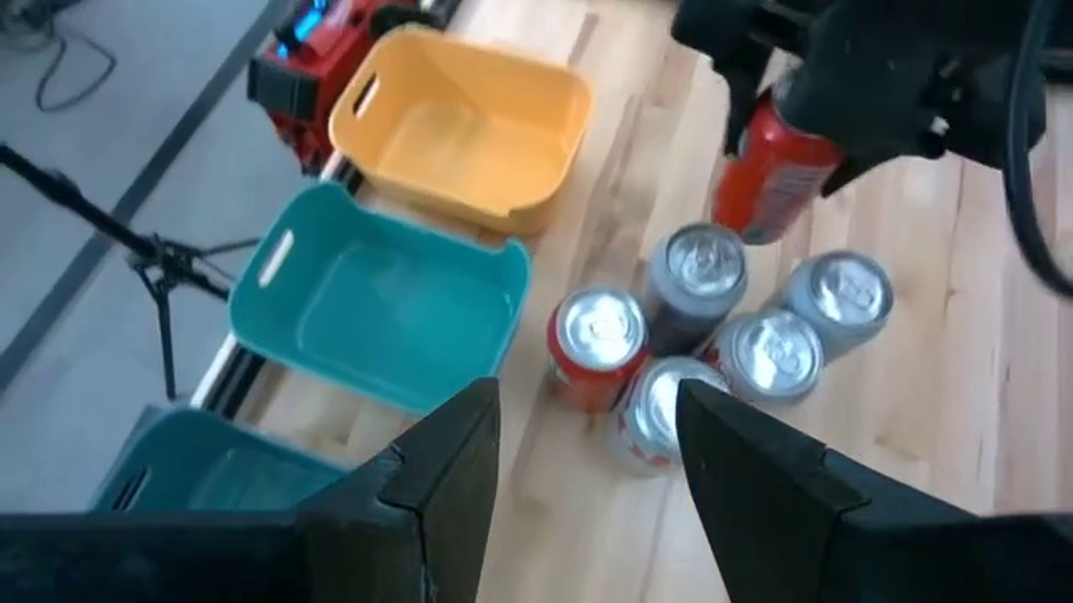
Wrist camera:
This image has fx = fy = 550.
Query: A curtain drawn across the picture starting from the left side would cover which first, the soda can at pixel 597,332 or the red can at pixel 788,159?
Result: the soda can
Query: A horizontal line sweeps up the photo from the bottom edge. Which of the soda can at pixel 597,332 or the red can at pixel 788,159 does it touch first?
Result: the soda can
Query: If the photo were rotated 180 degrees, which side would the red can at pixel 788,159 end up on, right or left?
Result: left
